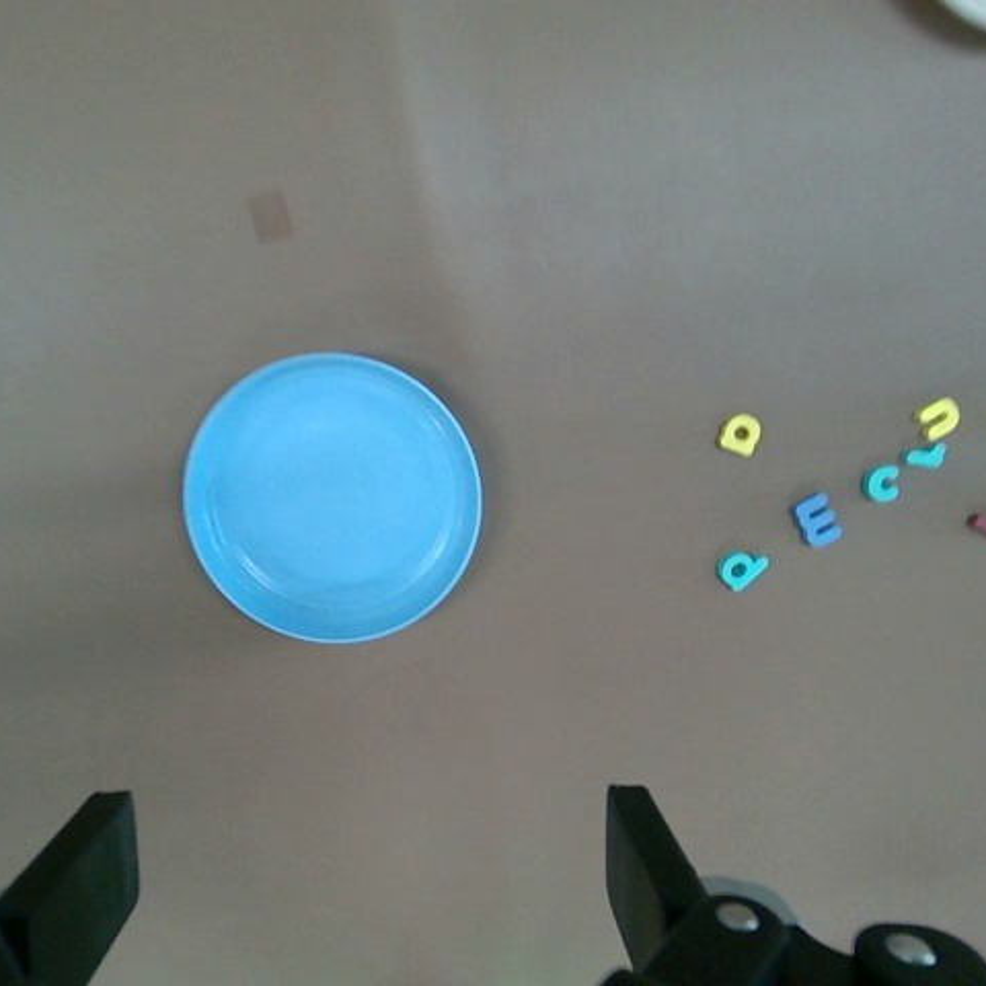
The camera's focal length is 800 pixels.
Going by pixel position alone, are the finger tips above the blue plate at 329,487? no
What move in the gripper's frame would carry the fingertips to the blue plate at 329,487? left 5.6 centimetres, then up 3.8 centimetres, then forward 38.9 centimetres
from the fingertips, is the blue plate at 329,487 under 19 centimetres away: no
